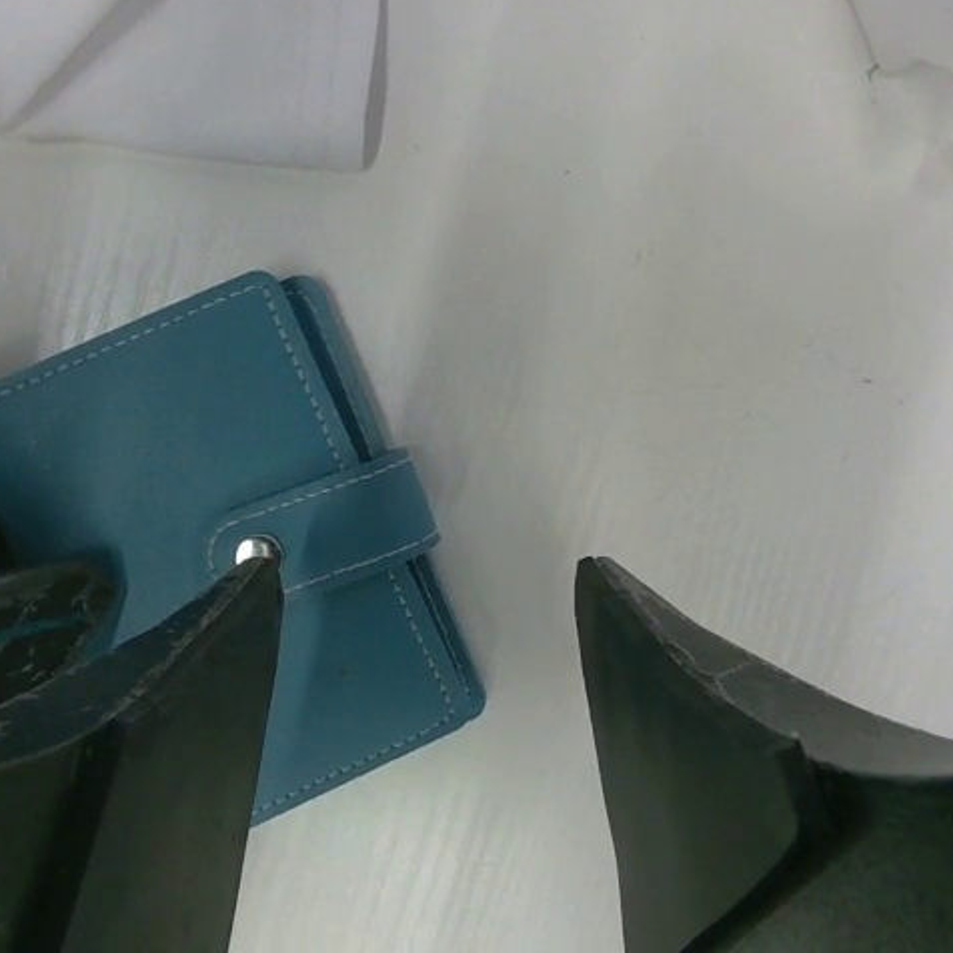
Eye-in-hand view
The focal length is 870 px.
[request] My fingers vs the white cloth at column 181, row 73: how far apart, left to right (inches)? Answer in JSON. Use signs: + is left.
[reply] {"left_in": 1.9}
[request] What is the remaining forward travel for the fingers to reach the wallet at column 181, row 441 (inches)? Answer in JSON.
[reply] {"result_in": 1.2}
[request] How far in front of the tool tip does the white cloth at column 181, row 73 sit along the gripper's pointing direction, ignoring sideways offset (inches)? Answer in JSON.
[reply] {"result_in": 3.6}
